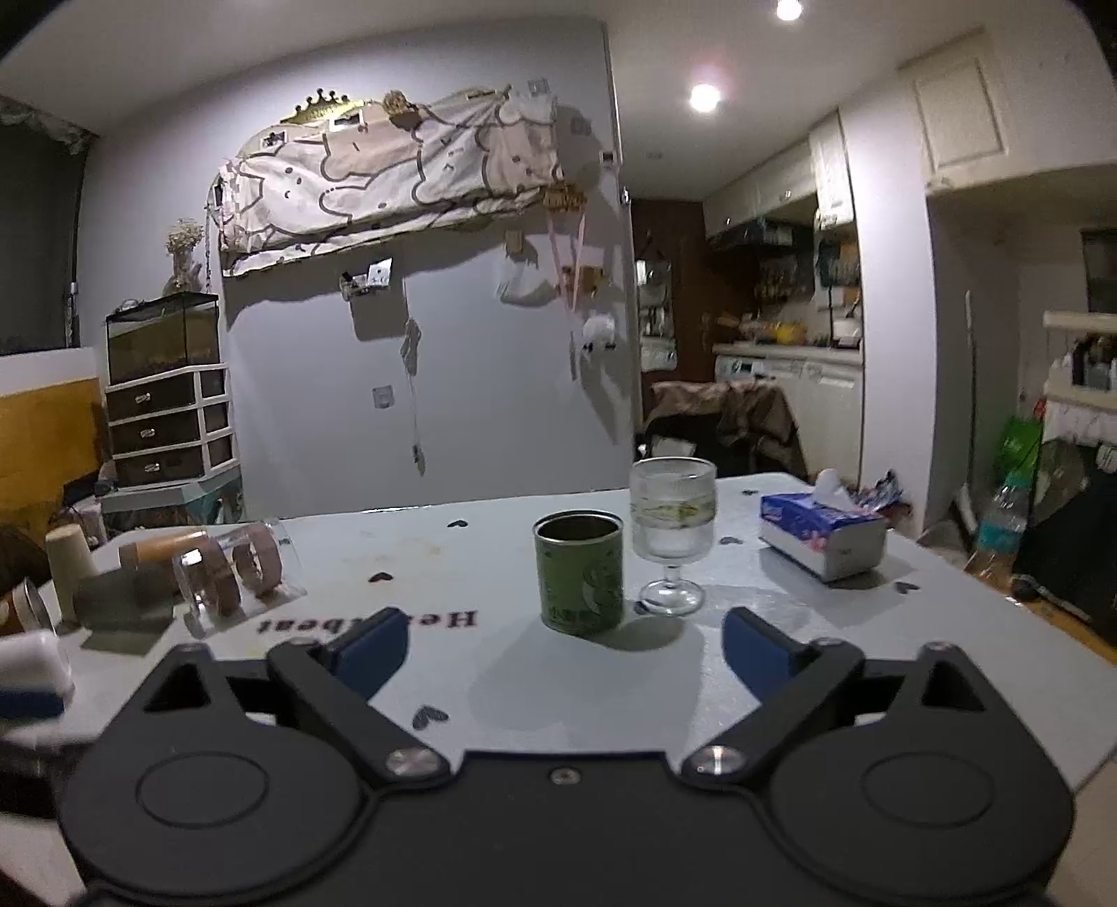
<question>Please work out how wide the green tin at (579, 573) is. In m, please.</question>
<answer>0.068</answer>
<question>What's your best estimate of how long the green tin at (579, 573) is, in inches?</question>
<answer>4.3</answer>
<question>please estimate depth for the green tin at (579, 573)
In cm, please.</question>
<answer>39.5</answer>
